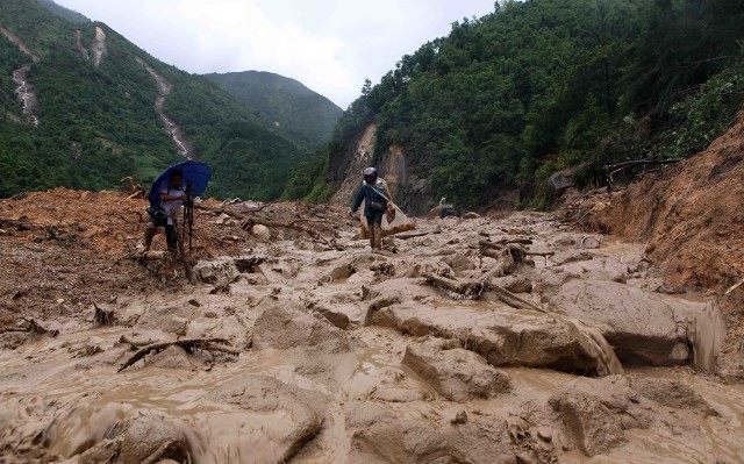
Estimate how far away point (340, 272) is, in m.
6.398
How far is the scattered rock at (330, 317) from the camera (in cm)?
401.6
